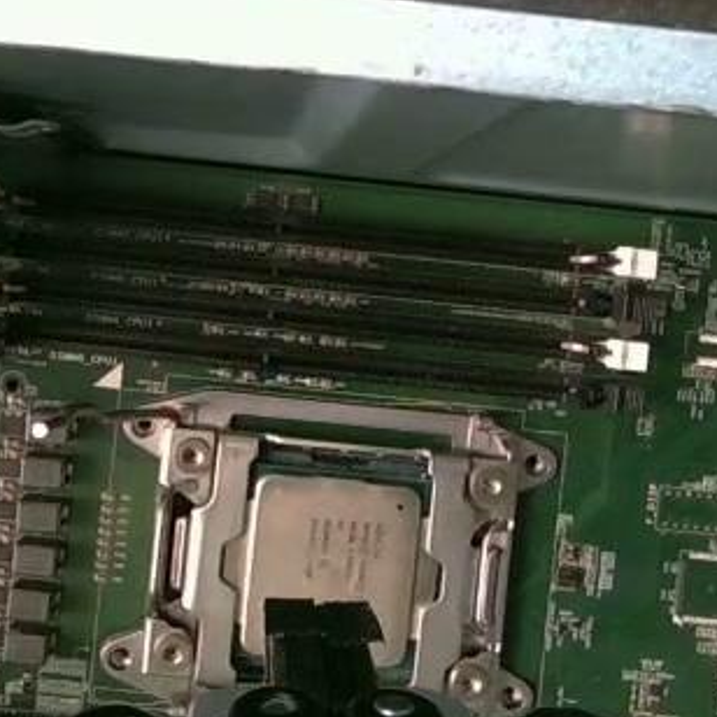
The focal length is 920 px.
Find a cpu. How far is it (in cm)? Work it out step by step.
Pixel: (324, 562)
Edges: (244, 562), (416, 571)
Span in the image = sqrt((416 - 244)^2 + (571 - 562)^2) = 172 px
True span ≈ 4.0 cm
Depth = focal length * true span / span in the image = 920 * 4.0 / 172 = 21.4 cm
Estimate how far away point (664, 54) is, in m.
0.071
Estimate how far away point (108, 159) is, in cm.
21.9
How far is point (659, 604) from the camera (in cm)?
21.9
